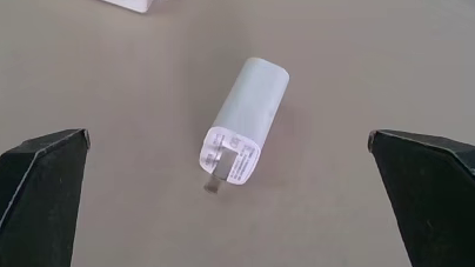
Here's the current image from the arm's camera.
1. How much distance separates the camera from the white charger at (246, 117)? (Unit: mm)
200 millimetres.
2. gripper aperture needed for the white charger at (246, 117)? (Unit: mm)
23 millimetres.
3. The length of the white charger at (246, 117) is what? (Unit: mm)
60 millimetres.
